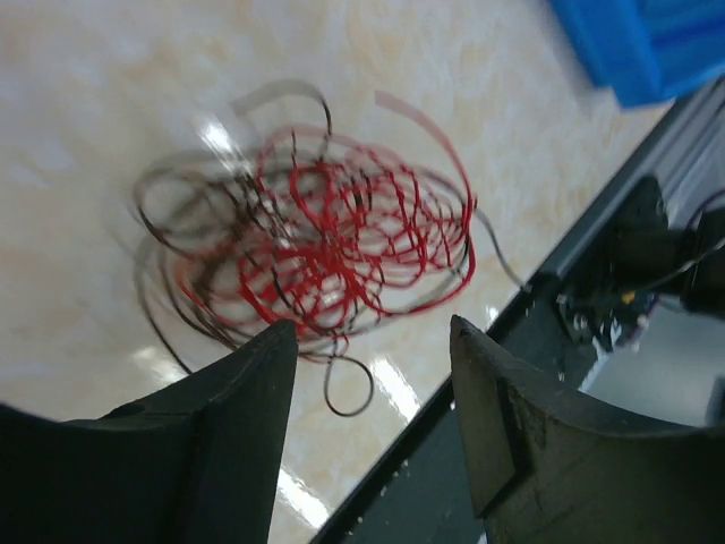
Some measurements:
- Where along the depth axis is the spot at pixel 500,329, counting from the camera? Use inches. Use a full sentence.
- The spot at pixel 500,329 is at a depth of 13.8 in.
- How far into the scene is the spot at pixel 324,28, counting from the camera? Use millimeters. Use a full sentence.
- In camera coordinates, the spot at pixel 324,28 has a depth of 236 mm.
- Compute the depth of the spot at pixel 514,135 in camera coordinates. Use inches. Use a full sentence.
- The spot at pixel 514,135 sits 13.1 in from the camera.
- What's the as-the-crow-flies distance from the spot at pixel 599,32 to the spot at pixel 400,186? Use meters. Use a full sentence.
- The spot at pixel 400,186 lies at a distance from the spot at pixel 599,32 of about 0.201 m.
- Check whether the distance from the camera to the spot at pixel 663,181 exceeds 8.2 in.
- Yes.
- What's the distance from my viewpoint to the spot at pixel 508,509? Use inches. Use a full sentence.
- The range from the camera to the spot at pixel 508,509 is 3.3 in.
